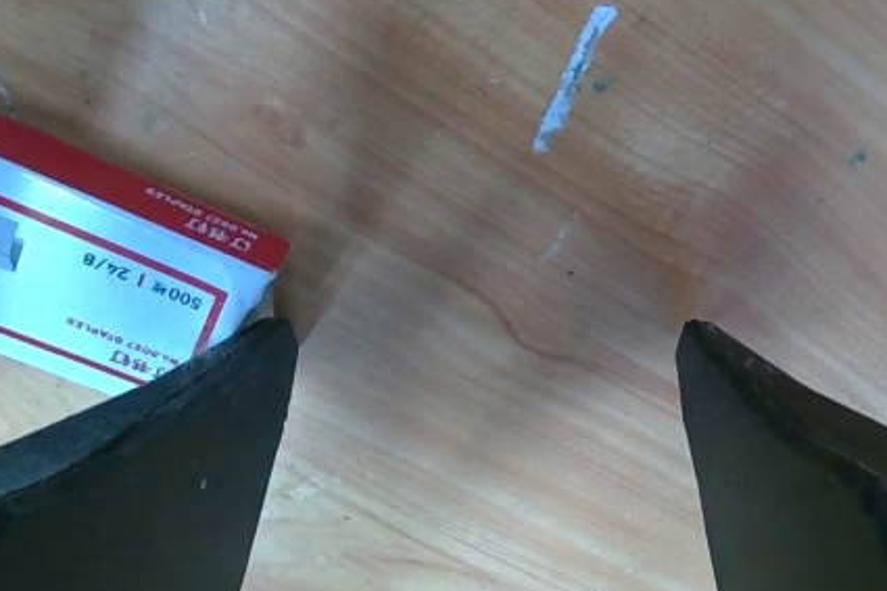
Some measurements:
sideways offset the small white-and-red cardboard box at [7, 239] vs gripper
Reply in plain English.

I need to move sideways to line up with the small white-and-red cardboard box at [7, 239], and the move is 74 millimeters left.

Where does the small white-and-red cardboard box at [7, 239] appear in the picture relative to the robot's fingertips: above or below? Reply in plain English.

In the picture, the small white-and-red cardboard box at [7, 239] is above the robot's fingertips.

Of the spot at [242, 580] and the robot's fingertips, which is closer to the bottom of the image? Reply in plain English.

The spot at [242, 580] is nearer the bottom of the image than the robot's fingertips.

